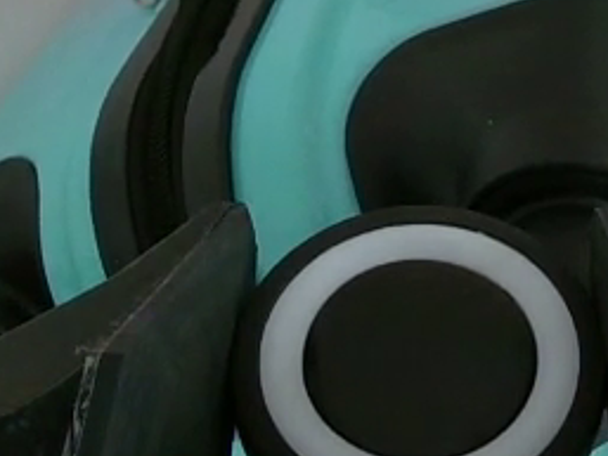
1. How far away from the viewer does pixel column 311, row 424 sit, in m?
0.123 m.
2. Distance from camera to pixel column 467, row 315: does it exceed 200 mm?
Nope.
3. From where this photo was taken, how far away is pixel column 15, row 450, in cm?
7.3 cm.
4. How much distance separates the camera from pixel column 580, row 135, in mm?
166 mm.
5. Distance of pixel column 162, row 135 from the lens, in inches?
9.2 in.
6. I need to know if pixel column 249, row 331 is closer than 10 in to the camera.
Yep.
